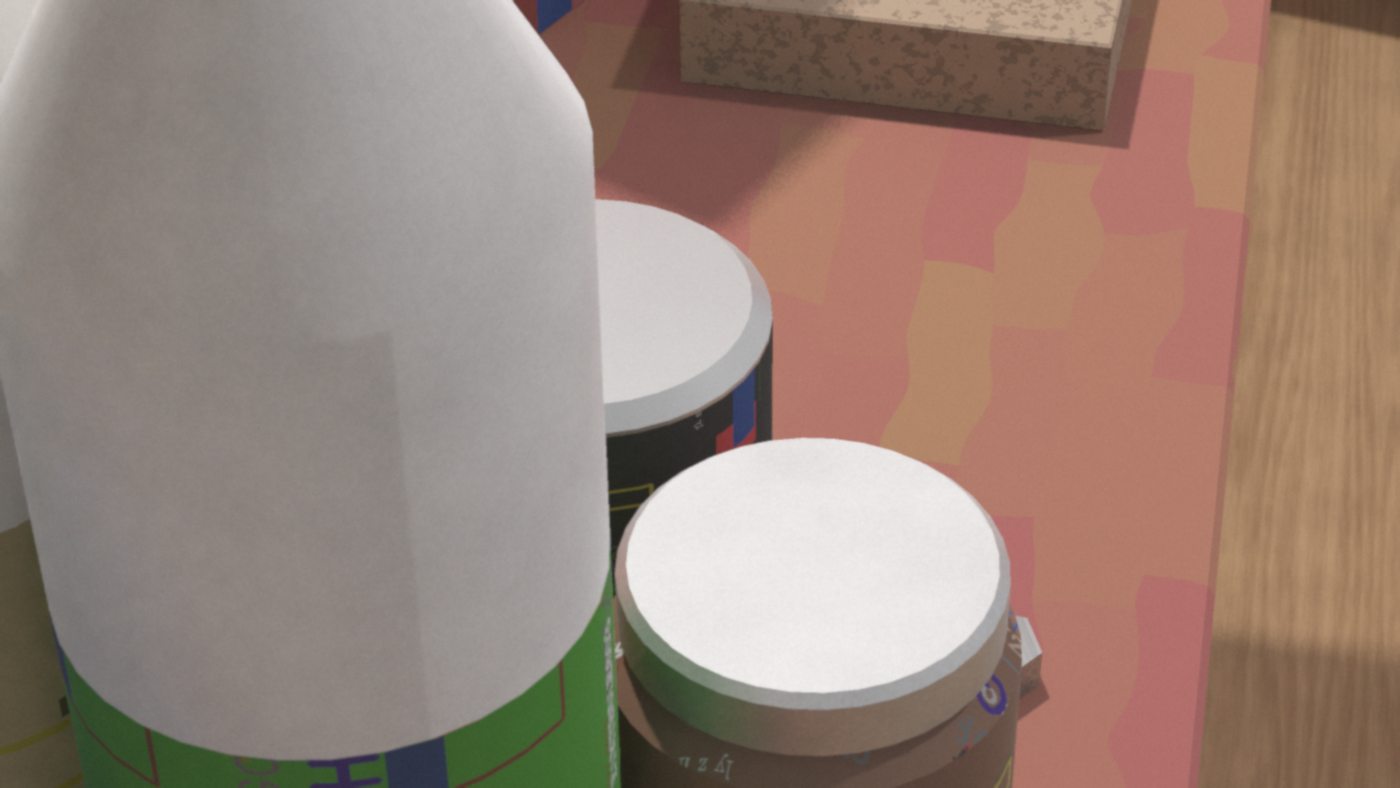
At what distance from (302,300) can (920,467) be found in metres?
0.176

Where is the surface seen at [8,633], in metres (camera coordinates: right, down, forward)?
(-0.113, 0.039, 0.496)

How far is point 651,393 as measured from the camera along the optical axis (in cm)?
57.9

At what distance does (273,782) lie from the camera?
448 millimetres

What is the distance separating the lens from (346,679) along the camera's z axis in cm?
43.5

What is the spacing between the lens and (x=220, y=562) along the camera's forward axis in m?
0.420

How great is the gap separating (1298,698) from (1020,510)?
1.134 metres

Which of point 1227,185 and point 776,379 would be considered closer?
point 776,379

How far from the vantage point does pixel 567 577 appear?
453 mm

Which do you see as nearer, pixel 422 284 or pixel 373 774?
pixel 422 284

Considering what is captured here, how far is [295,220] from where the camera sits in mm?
392

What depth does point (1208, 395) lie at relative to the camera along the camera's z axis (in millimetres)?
748

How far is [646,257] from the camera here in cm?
61.2

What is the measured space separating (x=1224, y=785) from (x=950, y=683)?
4.209 ft

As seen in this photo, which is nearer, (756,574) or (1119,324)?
(756,574)

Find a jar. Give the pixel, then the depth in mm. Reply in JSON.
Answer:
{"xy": [815, 626], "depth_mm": 512}

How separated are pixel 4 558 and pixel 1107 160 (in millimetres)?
414

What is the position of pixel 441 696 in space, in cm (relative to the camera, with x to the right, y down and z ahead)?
(-3.8, 4.4, 44.3)
